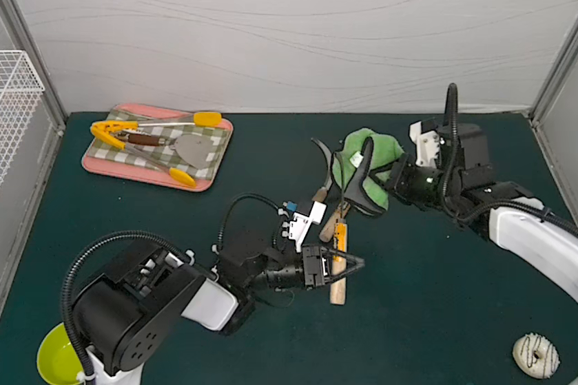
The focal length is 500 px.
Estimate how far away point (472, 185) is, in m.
0.704
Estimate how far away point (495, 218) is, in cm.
63.3
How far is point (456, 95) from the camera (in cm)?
73.0
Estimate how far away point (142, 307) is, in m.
0.525
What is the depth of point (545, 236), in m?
0.572
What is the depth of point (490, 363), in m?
0.859
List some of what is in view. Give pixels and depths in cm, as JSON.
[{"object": "green checkered cloth", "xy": [160, 143], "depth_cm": 115.0}, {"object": "white frosted donut", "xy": [533, 353], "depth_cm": 84.6}, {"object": "yellow-tipped steel tongs", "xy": [107, 130], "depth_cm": 116.2}, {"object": "wooden-handled steel spatula", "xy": [191, 149], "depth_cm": 115.0}, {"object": "pink plastic tray", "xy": [164, 175], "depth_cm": 110.7}]
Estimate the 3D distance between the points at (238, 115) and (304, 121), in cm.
15.8
